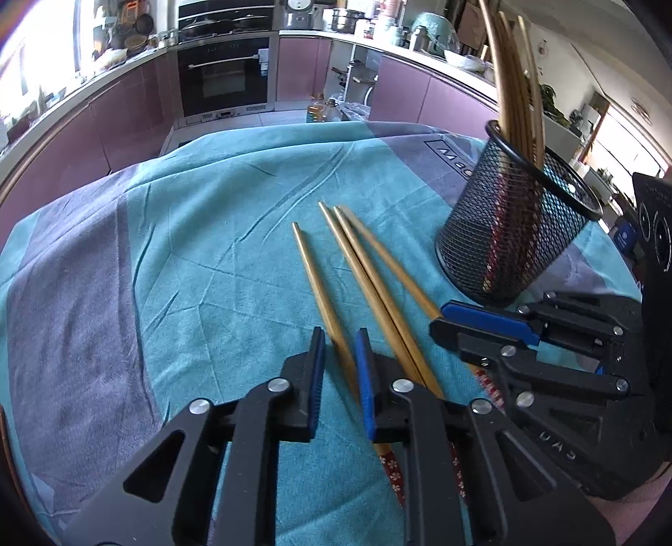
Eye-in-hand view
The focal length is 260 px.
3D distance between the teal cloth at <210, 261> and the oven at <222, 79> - 229.3 cm
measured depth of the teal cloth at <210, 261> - 14.4 cm
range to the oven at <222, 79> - 153.8 cm
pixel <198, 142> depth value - 20.4 cm
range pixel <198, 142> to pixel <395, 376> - 25.7 cm
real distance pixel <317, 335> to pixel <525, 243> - 12.1 cm
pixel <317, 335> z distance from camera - 11.5 cm
